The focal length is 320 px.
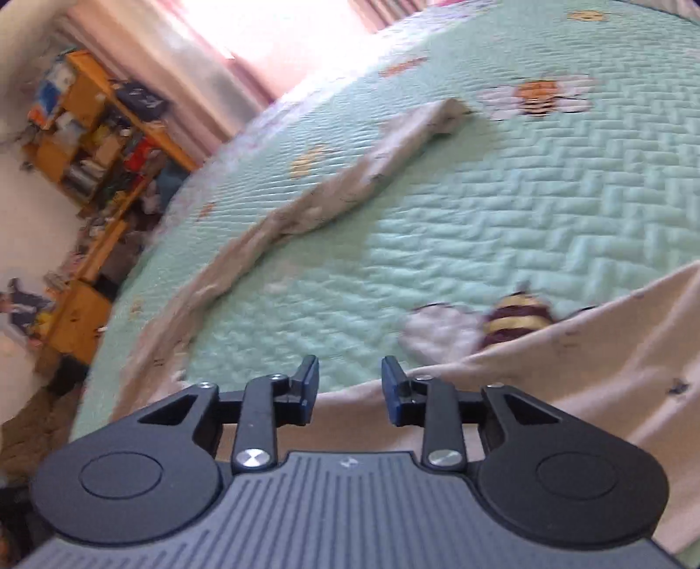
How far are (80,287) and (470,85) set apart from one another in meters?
1.914

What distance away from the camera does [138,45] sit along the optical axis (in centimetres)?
150.8

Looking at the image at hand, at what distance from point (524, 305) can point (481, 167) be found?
137 millimetres

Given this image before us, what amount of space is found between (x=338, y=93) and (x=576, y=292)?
2.406 ft

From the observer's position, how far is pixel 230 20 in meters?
1.673

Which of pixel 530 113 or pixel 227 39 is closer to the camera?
pixel 530 113

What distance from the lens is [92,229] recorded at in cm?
187.9

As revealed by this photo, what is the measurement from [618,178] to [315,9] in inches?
99.15

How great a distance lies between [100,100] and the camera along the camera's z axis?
150.3cm

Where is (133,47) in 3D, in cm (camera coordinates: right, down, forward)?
(-158.9, -172.5, 150.5)

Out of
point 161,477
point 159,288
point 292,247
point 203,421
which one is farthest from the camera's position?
point 159,288

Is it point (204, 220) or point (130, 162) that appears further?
point (130, 162)

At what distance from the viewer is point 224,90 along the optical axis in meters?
1.920

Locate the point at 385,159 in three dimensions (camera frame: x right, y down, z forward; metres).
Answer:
(0.034, -0.124, 0.311)

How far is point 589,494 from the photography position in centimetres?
3.8

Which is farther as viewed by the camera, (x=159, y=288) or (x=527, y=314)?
(x=159, y=288)

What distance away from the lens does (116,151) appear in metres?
1.808

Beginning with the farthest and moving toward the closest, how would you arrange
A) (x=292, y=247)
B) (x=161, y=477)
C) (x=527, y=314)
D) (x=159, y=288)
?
1. (x=159, y=288)
2. (x=292, y=247)
3. (x=527, y=314)
4. (x=161, y=477)

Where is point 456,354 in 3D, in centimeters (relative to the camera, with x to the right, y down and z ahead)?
(5.4, 3.6, 16.1)

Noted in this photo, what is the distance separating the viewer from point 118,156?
1.854 metres

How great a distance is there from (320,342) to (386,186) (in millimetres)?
166

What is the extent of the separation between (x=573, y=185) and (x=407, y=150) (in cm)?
17.9

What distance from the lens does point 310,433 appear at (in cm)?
16.4
